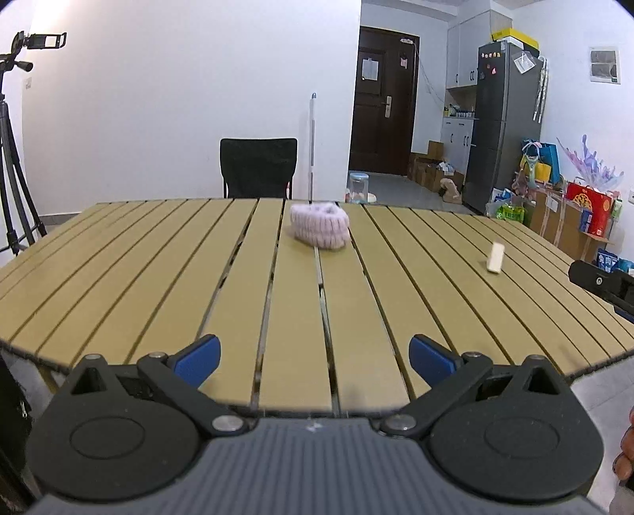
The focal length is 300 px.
Check which of pixel (386, 174) and pixel (190, 190) is farther from the camera.
A: pixel (386, 174)
B: pixel (190, 190)
=> A
In three-dimensional space, how far apart are pixel (366, 80) and pixel (223, 101)?
A: 272 centimeters
B: 168 centimeters
=> A
between pixel (366, 80) and pixel (247, 258) which is further from camera
A: pixel (247, 258)
B: pixel (366, 80)
=> B
please estimate depth for pixel (223, 101)
A: 154 centimeters
B: 99 centimeters
=> A
So how far is pixel (190, 190) from pixel (138, 388)?
A: 381 centimeters
B: 99 centimeters
C: 746 centimeters
D: 195 centimeters
=> D
Depth to pixel (437, 127), please.
A: 185 centimeters
B: 370 centimeters
=> B
Camera-to-pixel (138, 388) range?
A: 6 centimeters
B: 8 centimeters
C: 11 centimeters
=> B
